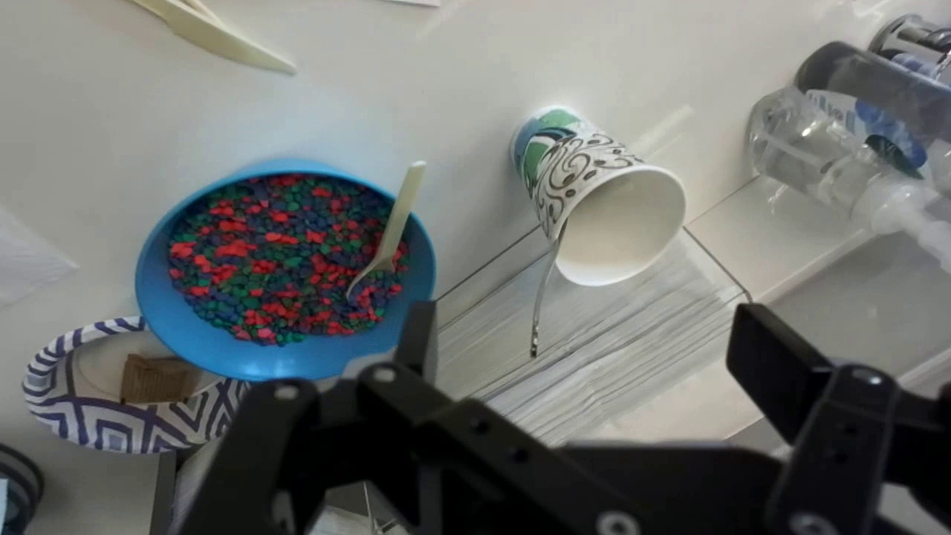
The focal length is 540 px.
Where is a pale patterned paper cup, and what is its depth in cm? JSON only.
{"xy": [579, 174], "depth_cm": 31.1}
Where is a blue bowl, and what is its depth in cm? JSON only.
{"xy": [275, 363], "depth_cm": 38.8}
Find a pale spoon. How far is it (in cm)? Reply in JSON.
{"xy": [400, 212], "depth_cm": 31.6}
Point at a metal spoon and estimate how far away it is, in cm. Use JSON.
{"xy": [536, 326], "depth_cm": 42.9}
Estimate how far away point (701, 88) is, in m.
0.417
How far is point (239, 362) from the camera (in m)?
0.375
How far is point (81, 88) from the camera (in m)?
0.290
